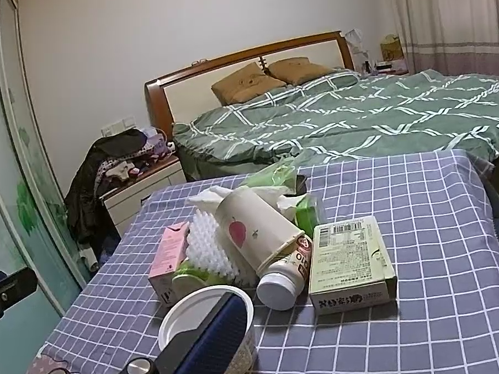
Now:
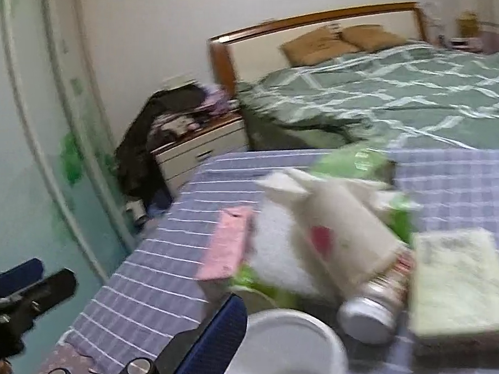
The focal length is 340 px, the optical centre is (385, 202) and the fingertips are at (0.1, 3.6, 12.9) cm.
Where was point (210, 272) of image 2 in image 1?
[157, 272]
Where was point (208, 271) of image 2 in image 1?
[156, 271]
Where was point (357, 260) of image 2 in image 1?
[266, 245]
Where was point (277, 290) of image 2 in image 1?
[208, 274]
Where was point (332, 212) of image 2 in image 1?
[243, 210]
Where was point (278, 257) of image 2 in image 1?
[208, 250]
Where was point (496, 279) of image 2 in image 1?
[377, 249]
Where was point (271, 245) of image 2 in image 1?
[202, 242]
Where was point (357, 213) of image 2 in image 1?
[263, 209]
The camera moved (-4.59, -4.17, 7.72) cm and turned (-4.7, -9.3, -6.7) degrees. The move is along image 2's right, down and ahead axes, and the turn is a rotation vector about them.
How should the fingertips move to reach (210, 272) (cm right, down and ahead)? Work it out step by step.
In image 1: (157, 272)
Lens distortion: large, but it has little effect on this depth
With the camera's turn undone = (157, 272) rotated by (4.7, 9.3, 6.7) degrees = (227, 217)
Disparity in y = 217 - 272 = -55 px
Pixels from centre = 217 - 202 = 15 px
Depth = (focal length * move down - pixels from centre * move ahead) / disparity = (340 * (-4.17) - 15 * 7.72) / (-55) = (-1417.8 - 115.8) / (-55) = -1533.6 / (-55) = 27.9 cm
Right of the camera ~ -16.2 cm
Down from the camera ~ 6.5 cm
From the fingertips = (right, down, depth) - fingertips = (-16.2, 6.5, 27.9) - (0.1, 3.6, 12.9) = (-16.3, 2.9, 15.0) cm
Between the fingers? no
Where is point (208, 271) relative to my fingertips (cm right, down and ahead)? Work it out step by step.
In image 1: (156, 271)
Lens distortion: large, but it has little effect on this depth
With the camera's turn undone = (156, 271) rotated by (4.7, 9.3, 6.7) degrees = (226, 216)
Disparity in y = 216 - 271 = -55 px
Pixels from centre = 216 - 202 = 14 px
Depth = (focal length * move down - pixels from centre * move ahead) / disparity = (340 * (-4.17) - 14 * 7.72) / (-55) = (-1417.8 - 108.08) / (-55) = -1525.88 / (-55) = 27.7 cm
Right of the camera ~ -16.2 cm
Down from the camera ~ 6.4 cm
From the fingertips = (right, down, depth) - fingertips = (-16.2, 6.4, 27.7) - (0.1, 3.6, 12.9) = (-16.3, 2.8, 14.8) cm
Between the fingers? no
